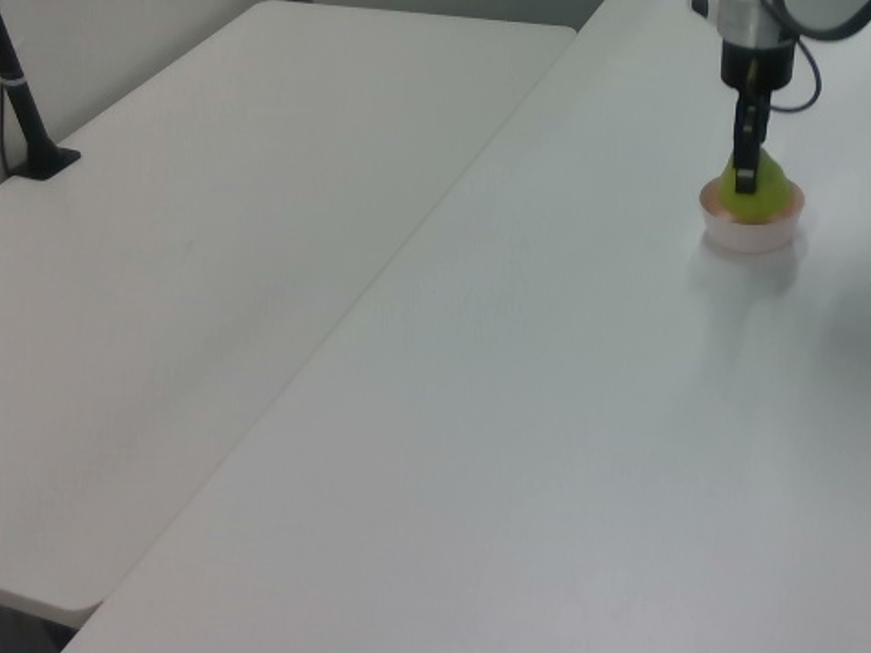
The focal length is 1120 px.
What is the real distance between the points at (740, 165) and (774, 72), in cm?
10.5
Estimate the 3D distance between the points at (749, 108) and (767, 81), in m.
0.036
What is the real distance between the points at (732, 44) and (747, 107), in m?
0.065
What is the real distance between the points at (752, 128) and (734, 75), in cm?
5.8
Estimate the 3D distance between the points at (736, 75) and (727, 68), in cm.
1.4
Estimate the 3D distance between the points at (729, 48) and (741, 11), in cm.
5.3
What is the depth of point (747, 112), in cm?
115.4
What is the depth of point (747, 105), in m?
1.150
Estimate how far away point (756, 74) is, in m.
1.128
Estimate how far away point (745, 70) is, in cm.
112.9
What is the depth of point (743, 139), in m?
1.144
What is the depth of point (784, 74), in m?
1.136
